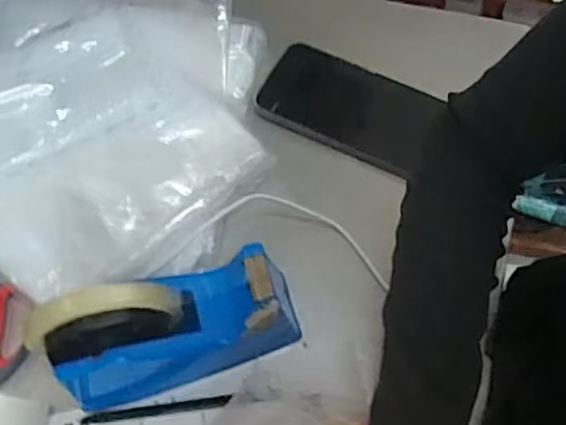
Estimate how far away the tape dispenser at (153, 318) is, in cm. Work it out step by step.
Opposite edges: (50, 365), (289, 291)
Actual span ≈ 16.6 cm
Span in the image = √((289 − 50)² + (365 − 291)²) = 250 px
Focal length ≈ 660 px
Distance from the camera = focal length × actual span ÷ span in the image = 660 × 16.6 ÷ 250 = 43.8 cm
